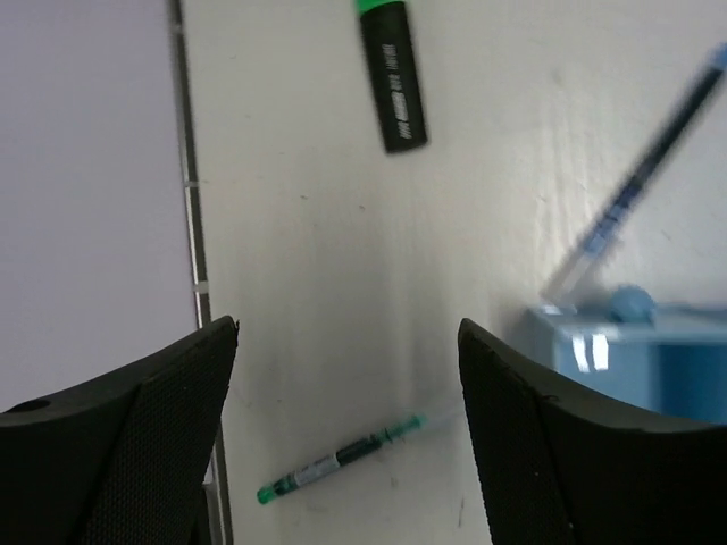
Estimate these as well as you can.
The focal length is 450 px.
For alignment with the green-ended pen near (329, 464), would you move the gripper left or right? Left.
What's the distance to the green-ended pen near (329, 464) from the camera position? Approximately 258 millimetres.
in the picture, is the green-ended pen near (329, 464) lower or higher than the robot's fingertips Lower.
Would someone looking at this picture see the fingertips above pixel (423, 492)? Yes.
